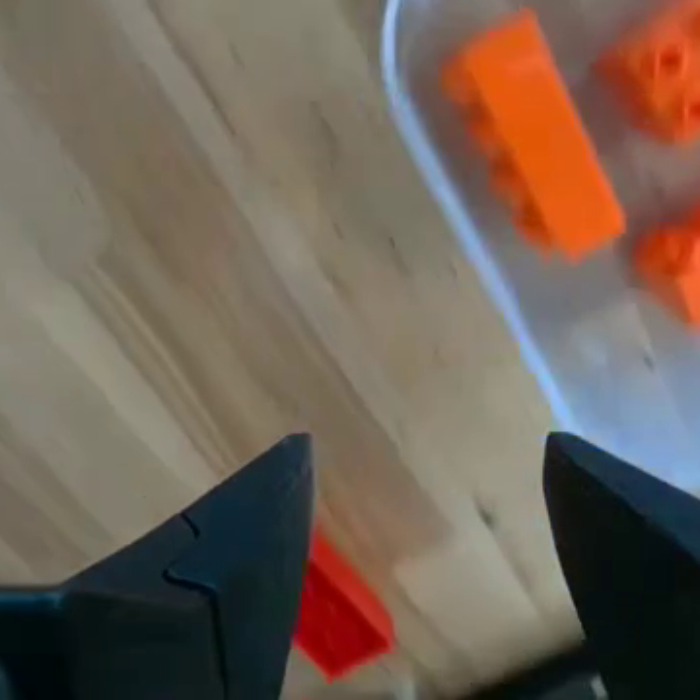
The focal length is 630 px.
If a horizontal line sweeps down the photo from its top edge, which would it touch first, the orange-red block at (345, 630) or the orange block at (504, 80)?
The orange block
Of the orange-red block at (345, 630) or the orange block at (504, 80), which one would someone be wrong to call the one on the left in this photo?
The orange block
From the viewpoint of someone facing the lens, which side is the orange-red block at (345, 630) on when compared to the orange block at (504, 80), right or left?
Right
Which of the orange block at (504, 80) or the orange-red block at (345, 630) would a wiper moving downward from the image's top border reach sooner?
The orange block
